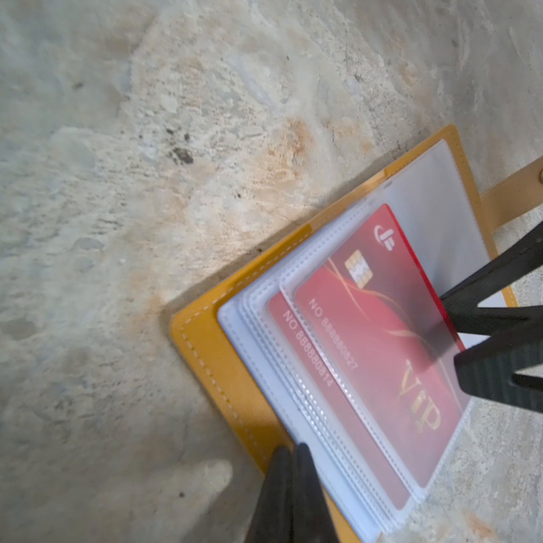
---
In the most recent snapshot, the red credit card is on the right.
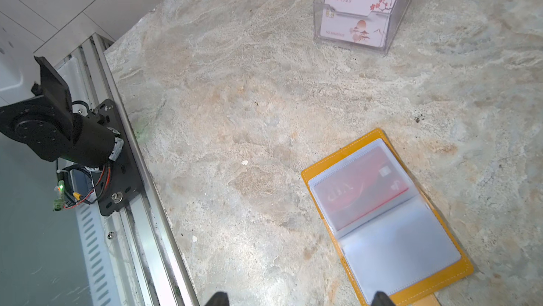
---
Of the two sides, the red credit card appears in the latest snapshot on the right.
